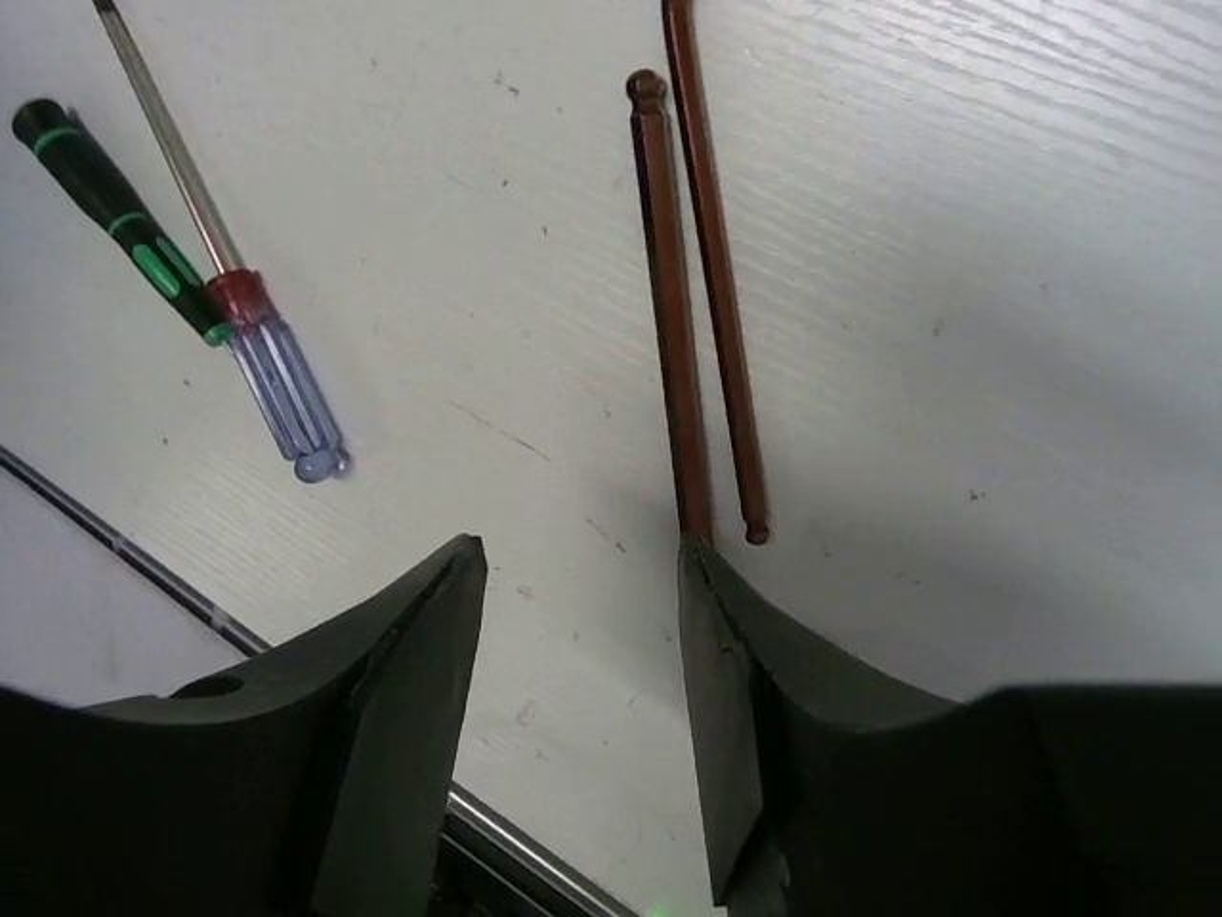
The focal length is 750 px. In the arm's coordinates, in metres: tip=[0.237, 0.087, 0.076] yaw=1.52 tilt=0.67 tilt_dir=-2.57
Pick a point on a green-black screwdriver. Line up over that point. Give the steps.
Green-black screwdriver: pixel (58, 138)
Where the gripper would land: (684, 459)
Offset right in the image ≈ -0.223 m
Offset up in the image ≈ 0.084 m
Image right, in the arm's axes = (cos(yaw), sin(yaw)) = (cos(1.52), sin(1.52)) = (0.051, 0.999)
Image up, in the arm's axes = (-sin(yaw), cos(yaw)) = (-0.999, 0.051)
Move = offset right × image right + offset up × image up = -0.223 × (0.051, 0.999) + 0.084 × (-0.999, 0.051) = (-0.095, -0.218) m
New position = tip + move = (0.237, 0.087) + (-0.095, -0.218) = (0.142, -0.131) m
Length of the move = √((-0.095)² + (-0.218)²) = 0.238 m
Lined up before the move (within 0.02 m)? 0.238 ≥ 0.02, so no
